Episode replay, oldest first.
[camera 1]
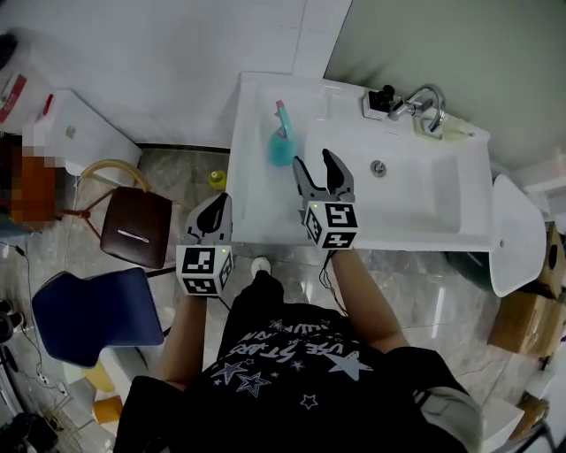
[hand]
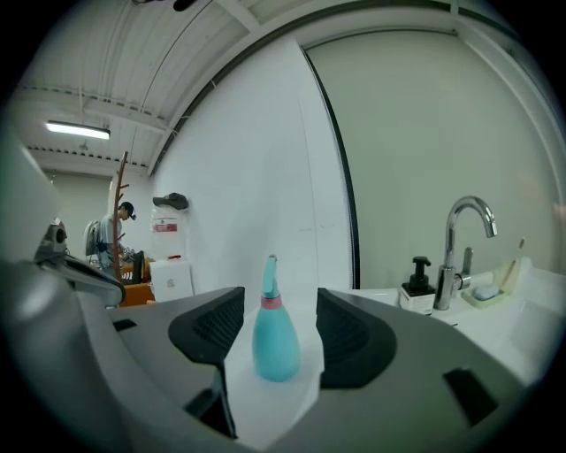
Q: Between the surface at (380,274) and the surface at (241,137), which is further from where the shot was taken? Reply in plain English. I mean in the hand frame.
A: Between the surface at (241,137) and the surface at (380,274), the one lying at greater depth is the surface at (241,137).
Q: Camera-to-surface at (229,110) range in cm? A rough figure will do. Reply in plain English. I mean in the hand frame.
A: The depth of the surface at (229,110) is 75cm.
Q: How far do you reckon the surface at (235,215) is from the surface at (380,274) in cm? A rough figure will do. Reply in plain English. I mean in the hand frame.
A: The segment joining the surface at (235,215) and the surface at (380,274) has a length of 67cm.
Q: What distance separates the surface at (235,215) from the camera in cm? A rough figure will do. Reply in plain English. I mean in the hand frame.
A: Relative to the camera, the surface at (235,215) sits at a depth of 62cm.
